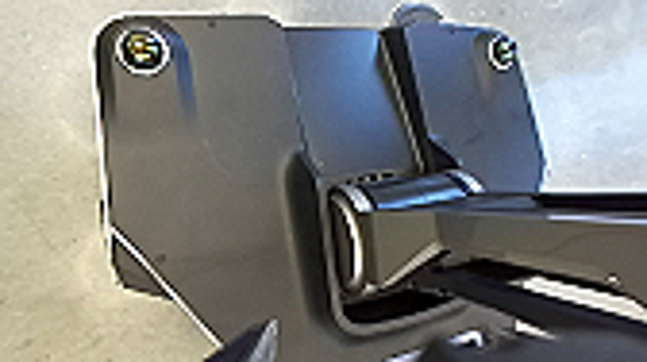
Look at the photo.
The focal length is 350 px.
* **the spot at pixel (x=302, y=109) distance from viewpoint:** 48.4 cm
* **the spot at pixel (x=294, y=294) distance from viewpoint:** 40.0 cm
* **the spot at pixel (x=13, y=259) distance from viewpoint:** 60.0 cm
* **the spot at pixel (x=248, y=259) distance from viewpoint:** 39.5 cm
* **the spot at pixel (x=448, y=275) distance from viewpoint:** 29.6 cm
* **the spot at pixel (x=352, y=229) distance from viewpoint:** 36.3 cm
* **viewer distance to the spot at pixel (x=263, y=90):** 43.6 cm
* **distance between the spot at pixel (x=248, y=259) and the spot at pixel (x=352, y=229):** 12.5 cm
